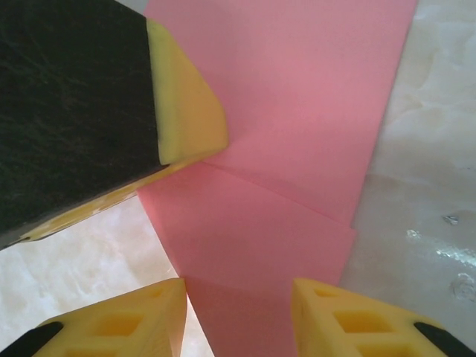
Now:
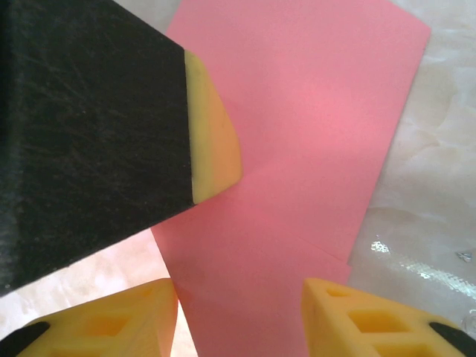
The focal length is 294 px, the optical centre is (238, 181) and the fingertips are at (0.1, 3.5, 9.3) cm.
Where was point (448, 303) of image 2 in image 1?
[436, 269]
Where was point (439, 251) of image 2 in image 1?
[425, 215]
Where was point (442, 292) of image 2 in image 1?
[429, 258]
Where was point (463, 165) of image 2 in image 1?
[448, 125]
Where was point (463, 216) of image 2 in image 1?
[449, 178]
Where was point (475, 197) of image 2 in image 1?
[460, 158]
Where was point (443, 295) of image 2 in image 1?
[430, 261]
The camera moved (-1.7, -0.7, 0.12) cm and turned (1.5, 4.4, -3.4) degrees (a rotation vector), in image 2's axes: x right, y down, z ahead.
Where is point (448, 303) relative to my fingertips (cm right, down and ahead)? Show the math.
In image 1: (436, 269)
Lens distortion: small
Without the rotation = (436, 269) rotated by (-1.5, -4.4, 3.4) degrees = (401, 284)
Shift in x = 401 - 448 = -47 px
Pixels from centre = 401 - 238 = 163 px
Depth = (focal length * move right - pixels from centre * move ahead) / shift = (294 * (-1.7) - 163 * 0.12) / (-47) = (-499.8 - 19.56) / (-47) = -519.36 / (-47) = 11.1 cm
Right of the camera ~ 8.1 cm
Down from the camera ~ 4.7 cm
From the fingertips = (right, down, depth) - fingertips = (8.1, 4.7, 11.1) - (0.1, 3.5, 9.3) = (8.0, 1.2, 1.8) cm
Would closing now pinch that exact spot? no
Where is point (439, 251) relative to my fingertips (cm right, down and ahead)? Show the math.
In image 1: (425, 215)
Lens distortion: small
Without the rotation = (425, 215) rotated by (-1.5, -4.4, 3.4) degrees = (393, 231)
Shift in x = 393 - 439 = -46 px
Pixels from centre = 393 - 238 = 155 px
Depth = (focal length * move right - pixels from centre * move ahead) / shift = (294 * (-1.7) - 155 * 0.12) / (-46) = (-499.8 - 18.6) / (-46) = -518.4 / (-46) = 11.3 cm
Right of the camera = (x - centre x) * depth / focal length = (439 - 238) * 11.3 / 294 = 7.7 cm
Down from the camera = (y - centre y) * depth / focal length = (251 - 181) * 11.3 / 294 = 2.7 cm
From the fingertips = (right, down, depth) - fingertips = (7.7, 2.7, 11.3) - (0.1, 3.5, 9.3) = (7.6, -0.8, 2.0) cm
Would closing now pinch that exact spot? no
